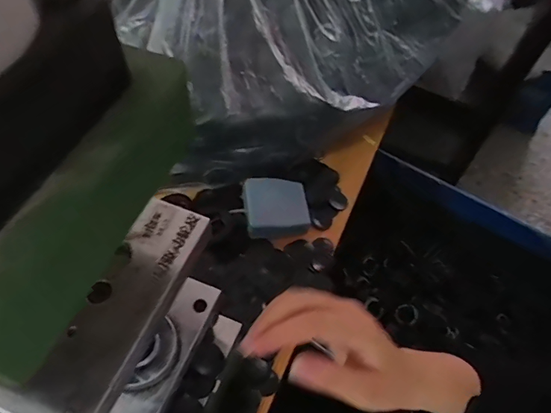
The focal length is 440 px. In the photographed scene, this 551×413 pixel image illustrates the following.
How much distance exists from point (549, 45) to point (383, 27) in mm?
530

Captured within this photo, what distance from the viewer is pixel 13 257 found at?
0.392ft

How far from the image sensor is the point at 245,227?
1.879 ft

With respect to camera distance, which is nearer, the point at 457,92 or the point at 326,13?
the point at 326,13

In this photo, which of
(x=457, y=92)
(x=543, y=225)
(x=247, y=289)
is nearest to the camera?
(x=247, y=289)

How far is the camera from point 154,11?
0.557 metres

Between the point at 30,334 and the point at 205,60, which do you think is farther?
the point at 205,60

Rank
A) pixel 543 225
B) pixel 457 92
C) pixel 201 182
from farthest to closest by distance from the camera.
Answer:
pixel 543 225
pixel 457 92
pixel 201 182

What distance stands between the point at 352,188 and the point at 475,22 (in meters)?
0.508

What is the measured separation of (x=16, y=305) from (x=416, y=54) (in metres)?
0.653

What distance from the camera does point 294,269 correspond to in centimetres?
55.0

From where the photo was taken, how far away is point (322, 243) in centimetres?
57.4

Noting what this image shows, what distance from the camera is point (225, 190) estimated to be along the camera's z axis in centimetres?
61.2

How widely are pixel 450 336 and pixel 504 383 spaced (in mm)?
125

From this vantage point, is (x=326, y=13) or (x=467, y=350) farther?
(x=467, y=350)

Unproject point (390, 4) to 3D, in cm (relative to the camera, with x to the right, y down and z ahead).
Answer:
(17.2, -30.2, 65.2)

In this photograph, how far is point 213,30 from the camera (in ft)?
1.811

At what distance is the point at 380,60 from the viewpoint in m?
0.632

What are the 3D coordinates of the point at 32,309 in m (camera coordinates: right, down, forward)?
(-0.069, 0.029, 0.123)

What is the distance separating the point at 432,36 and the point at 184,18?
1.253ft

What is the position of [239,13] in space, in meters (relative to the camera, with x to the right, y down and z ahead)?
(-0.048, -0.255, 0.576)

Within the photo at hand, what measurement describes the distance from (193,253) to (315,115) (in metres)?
0.364

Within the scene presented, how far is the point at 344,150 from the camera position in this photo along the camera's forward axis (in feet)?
2.153
